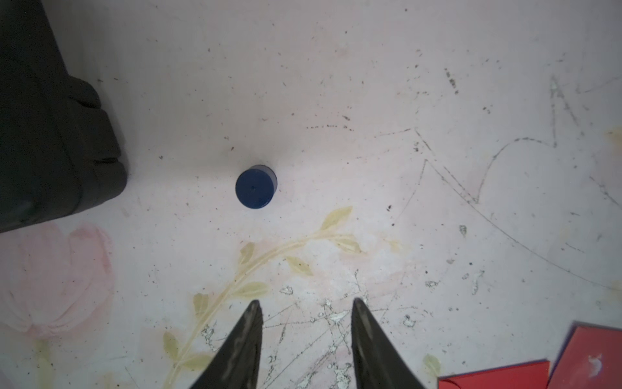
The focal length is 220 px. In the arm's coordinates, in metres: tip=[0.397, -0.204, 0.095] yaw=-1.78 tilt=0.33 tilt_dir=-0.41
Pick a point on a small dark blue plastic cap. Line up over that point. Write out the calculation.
Small dark blue plastic cap: at (256, 185)
Where the gripper would land: (300, 241)
Error right in the image: about -0.028 m
Error up in the image: about 0.046 m
Image right, in the arm's axes = (cos(yaw), sin(yaw)) = (cos(-1.78), sin(-1.78)) = (-0.208, -0.978)
Image up, in the arm's axes = (-sin(yaw), cos(yaw)) = (0.978, -0.208)
Move = error right * image right + error up * image up = -0.028 * (-0.208, -0.978) + 0.046 * (0.978, -0.208) = (0.051, 0.018) m
New position = tip + move = (0.397, -0.204) + (0.051, 0.018) = (0.448, -0.186) m
Distance to move = sqrt(0.051^2 + 0.018^2) = 0.054 m
Lined up to begin with (within 0.02 m)? 0.054 >= 0.02, so no
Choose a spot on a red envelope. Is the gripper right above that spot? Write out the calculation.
Red envelope: at (528, 376)
Where the gripper would land: (300, 241)
Error right in the image: about 0.221 m
Error up in the image: about -0.135 m
Image right, in the arm's axes = (cos(yaw), sin(yaw)) = (cos(-1.78), sin(-1.78)) = (-0.208, -0.978)
Image up, in the arm's axes = (-sin(yaw), cos(yaw)) = (0.978, -0.208)
Move = error right * image right + error up * image up = 0.221 * (-0.208, -0.978) + (-0.135) * (0.978, -0.208) = (-0.178, -0.188) m
New position = tip + move = (0.397, -0.204) + (-0.178, -0.188) = (0.219, -0.392) m
Distance to move = sqrt((-0.178)^2 + (-0.188)^2) = 0.259 m
Lined up (within 0.02 m)? 0.259 >= 0.02, so no
